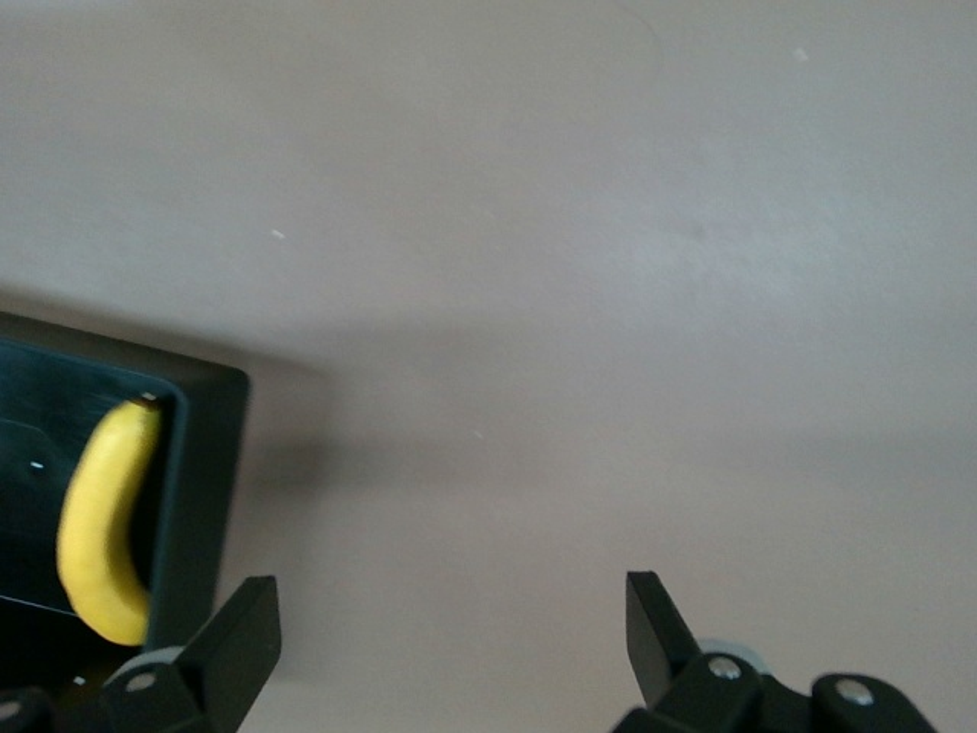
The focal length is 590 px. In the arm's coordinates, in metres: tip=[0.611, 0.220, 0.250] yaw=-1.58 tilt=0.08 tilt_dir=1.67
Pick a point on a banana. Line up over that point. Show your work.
Banana: at (96, 571)
Where the gripper would land: (503, 409)
Gap right in the image ≈ -0.262 m
Gap up in the image ≈ -0.096 m
Image right, in the arm's axes = (cos(yaw), sin(yaw)) = (cos(-1.58), sin(-1.58)) = (-0.009, -1.000)
Image up, in the arm's axes = (-sin(yaw), cos(yaw)) = (1.000, -0.009)
Move = gap right × image right + gap up × image up = -0.262 × (-0.009, -1.000) + (-0.096) × (1.000, -0.009) = (-0.094, 0.263) m
New position = tip + move = (0.611, 0.220) + (-0.094, 0.263) = (0.517, 0.483) m
Distance to move = √((-0.094)² + 0.263²) = 0.279 m
Lined up before the move (within 0.02 m)? 0.279 ≥ 0.02, so no
